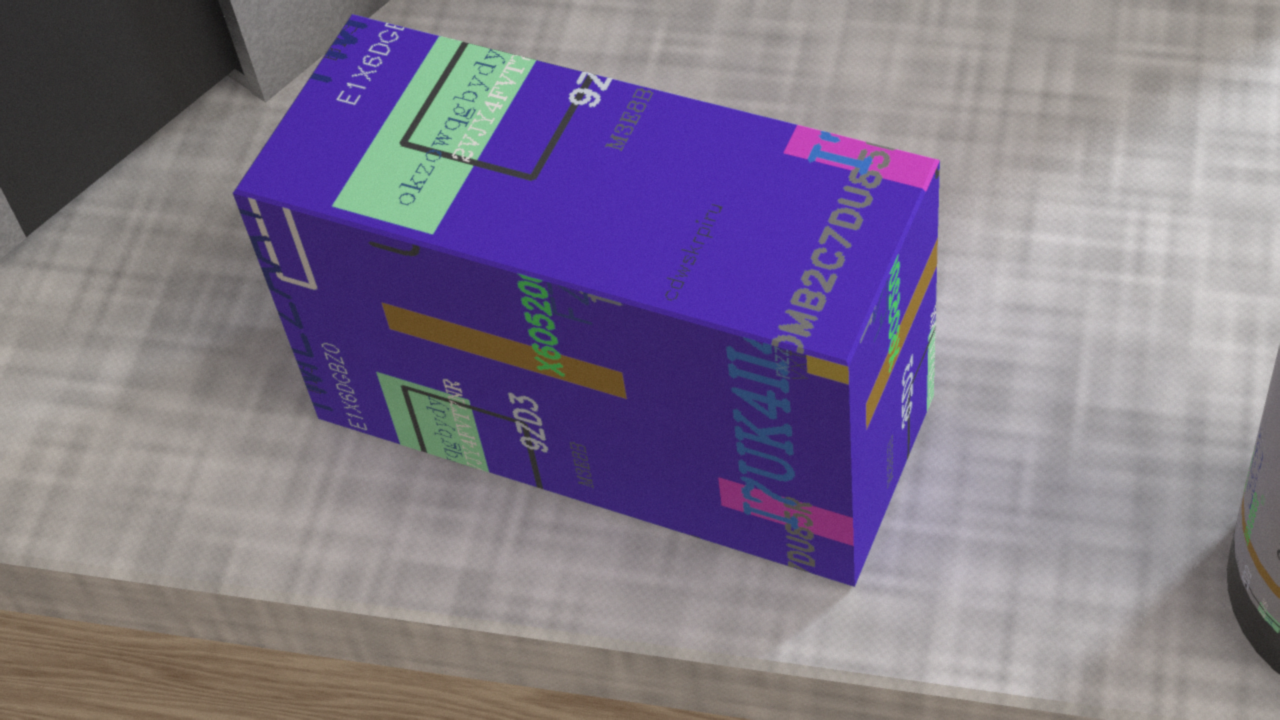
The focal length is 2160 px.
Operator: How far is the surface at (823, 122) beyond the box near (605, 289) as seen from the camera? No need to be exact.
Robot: 141 mm
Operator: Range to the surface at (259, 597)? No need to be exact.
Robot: 522 mm
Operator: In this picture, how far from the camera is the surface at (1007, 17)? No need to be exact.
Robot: 608 mm
